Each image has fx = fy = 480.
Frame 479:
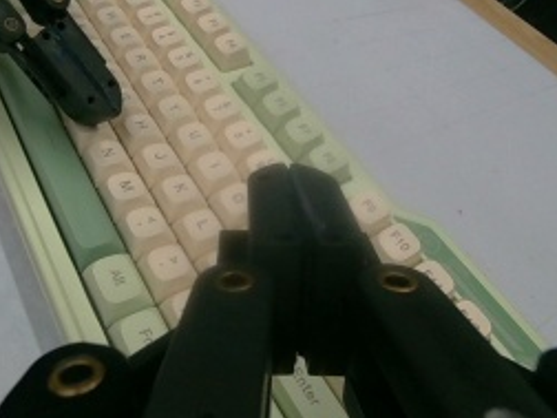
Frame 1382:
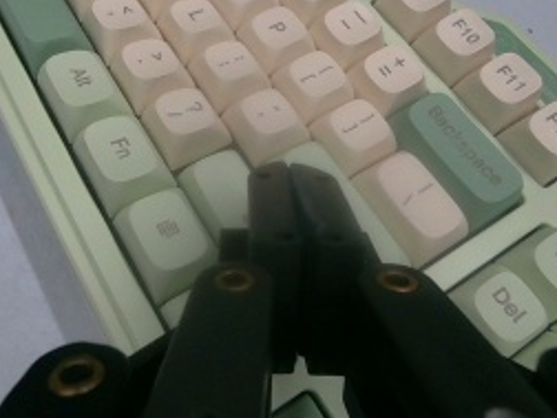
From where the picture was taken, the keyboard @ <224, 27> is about 13 centimeters away.
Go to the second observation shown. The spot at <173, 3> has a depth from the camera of 13 centimeters.
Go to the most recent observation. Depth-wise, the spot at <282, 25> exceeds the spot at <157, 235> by 3 centimeters.
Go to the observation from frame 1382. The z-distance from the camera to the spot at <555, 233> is 12 centimeters.
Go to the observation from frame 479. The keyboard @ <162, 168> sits 19 centimeters from the camera.
